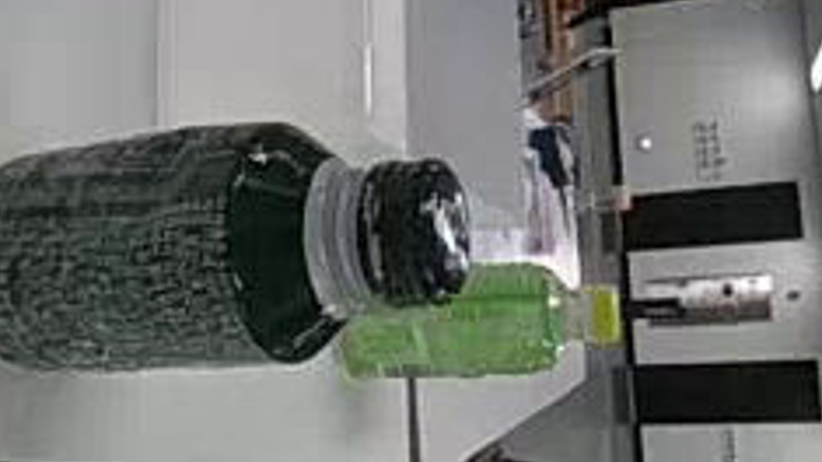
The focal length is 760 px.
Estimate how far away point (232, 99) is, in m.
0.28
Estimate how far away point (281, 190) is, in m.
0.18
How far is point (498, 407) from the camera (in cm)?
107.2
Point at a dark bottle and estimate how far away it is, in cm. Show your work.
Location: (180, 250)
Opposite edges: (206, 127), (214, 365)
Span in the image = sqrt((214 - 206)^2 + (365 - 127)^2) = 238 px
Real span ≈ 6.1 cm
Depth = focal length * real span / span in the image = 760 * 6.1 / 238 = 19.5 cm
